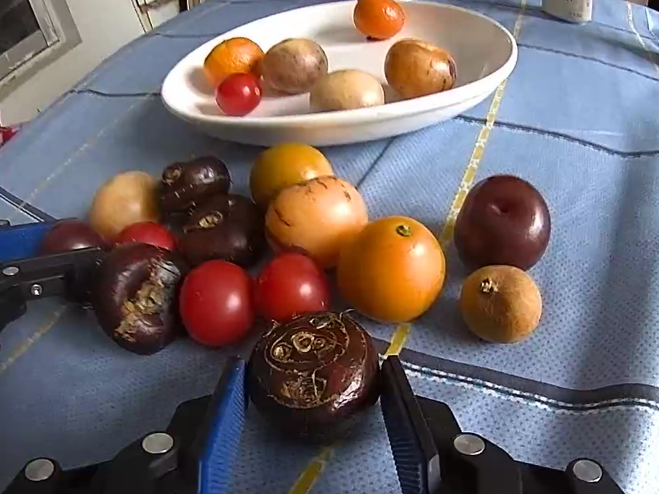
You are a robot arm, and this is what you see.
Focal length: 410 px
Q: Is the red tomato at (215, 292) small enough across to fit a 4.5 centimetres opening? Write 1 for yes and 0 for no.
A: 1
Q: Need the closer of the white plate at (480, 46) and the dark brown wrinkled fruit at (314, 367) to the camera.
A: the dark brown wrinkled fruit
